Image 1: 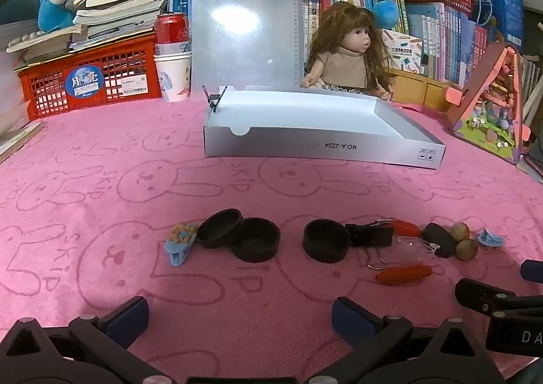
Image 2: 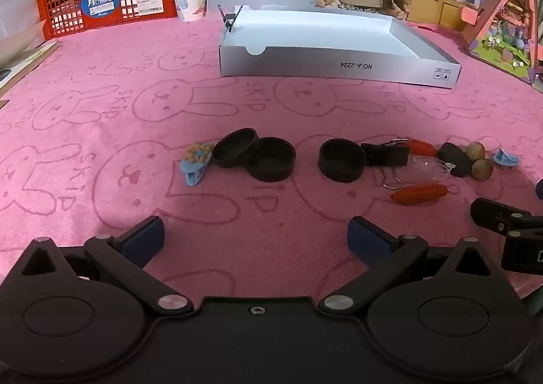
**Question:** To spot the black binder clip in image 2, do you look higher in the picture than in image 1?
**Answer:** yes

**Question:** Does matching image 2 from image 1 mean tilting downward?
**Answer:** yes

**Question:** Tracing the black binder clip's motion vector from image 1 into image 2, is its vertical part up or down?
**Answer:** up

